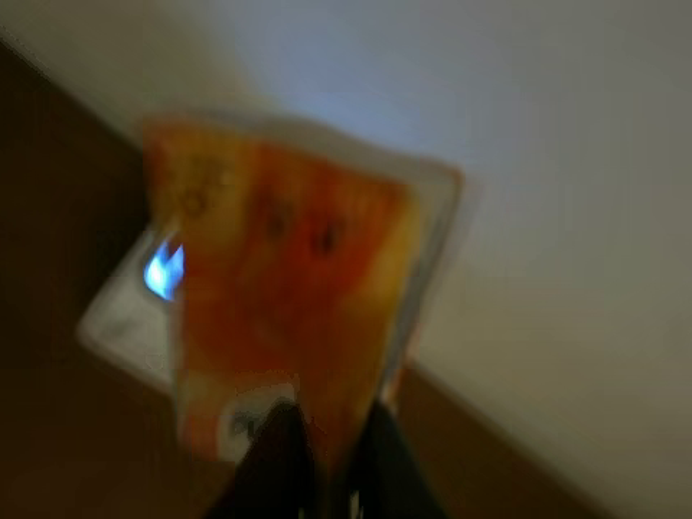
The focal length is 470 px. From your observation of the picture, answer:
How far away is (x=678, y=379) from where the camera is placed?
345mm

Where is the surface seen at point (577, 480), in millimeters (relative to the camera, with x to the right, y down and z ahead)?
(233, 223, 480)

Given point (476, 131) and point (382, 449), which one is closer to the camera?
point (382, 449)

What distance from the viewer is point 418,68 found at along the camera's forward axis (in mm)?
255

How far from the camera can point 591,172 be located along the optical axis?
259mm

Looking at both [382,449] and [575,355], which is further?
[575,355]

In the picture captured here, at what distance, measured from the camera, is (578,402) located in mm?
410

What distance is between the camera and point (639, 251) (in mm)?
283

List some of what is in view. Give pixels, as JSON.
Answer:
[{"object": "orange packet", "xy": [291, 247]}]

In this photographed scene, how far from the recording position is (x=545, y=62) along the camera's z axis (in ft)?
0.750

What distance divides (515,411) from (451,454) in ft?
0.254

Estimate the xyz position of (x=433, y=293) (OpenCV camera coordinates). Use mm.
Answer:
(70, 27, 382)

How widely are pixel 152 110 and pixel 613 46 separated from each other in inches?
12.05

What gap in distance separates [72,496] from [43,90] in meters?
0.292

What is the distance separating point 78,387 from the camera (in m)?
0.284

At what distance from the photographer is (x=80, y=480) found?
266 mm

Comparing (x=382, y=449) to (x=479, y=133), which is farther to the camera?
(x=479, y=133)

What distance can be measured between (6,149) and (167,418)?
22.1 cm
